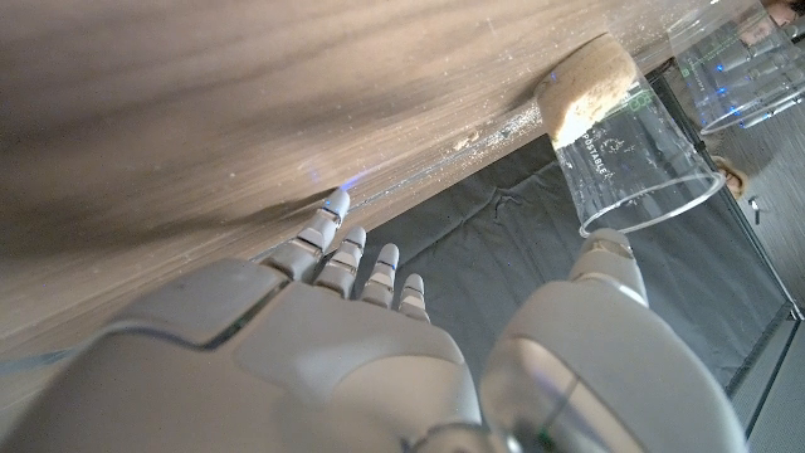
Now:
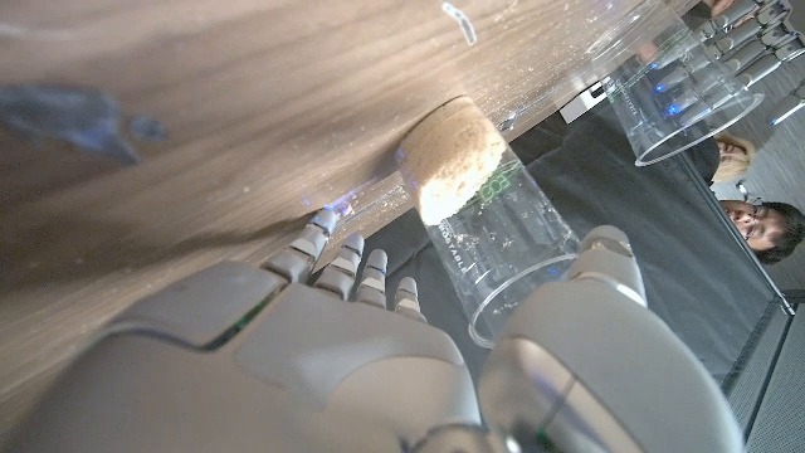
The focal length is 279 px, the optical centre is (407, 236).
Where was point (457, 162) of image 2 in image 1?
[608, 82]
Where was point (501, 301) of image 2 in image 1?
[636, 192]
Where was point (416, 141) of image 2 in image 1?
[573, 65]
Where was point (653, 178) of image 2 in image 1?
hidden
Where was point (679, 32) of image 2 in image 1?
[754, 16]
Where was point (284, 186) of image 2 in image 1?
[509, 72]
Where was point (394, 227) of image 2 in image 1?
[446, 195]
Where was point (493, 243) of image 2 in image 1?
[631, 148]
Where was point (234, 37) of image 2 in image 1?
out of view
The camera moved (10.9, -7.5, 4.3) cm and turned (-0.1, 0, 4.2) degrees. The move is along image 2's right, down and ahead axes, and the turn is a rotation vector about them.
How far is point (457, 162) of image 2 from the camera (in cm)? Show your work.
Same point in image 1: (608, 82)
Lens distortion: small, but non-square pixels can throw off triangulation
Estimated depth ≈ 16.1 cm
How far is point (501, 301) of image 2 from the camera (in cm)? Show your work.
Same point in image 1: (636, 192)
Lens distortion: small
With the camera's turn undone = (636, 192) rotated by (0.1, 0, -4.2) degrees = (632, 175)
Shift in x = 632 - 501 = 131 px
Pixels from centre = 632 - 407 = 225 px
Depth = (focal length * move right - pixels from centre * move ahead) / shift = (279 * 10.9 - 225 * 4.3) / 131 = (3041.1 - 967.5) / 131 = 2073.6 / 131 = 15.8 cm
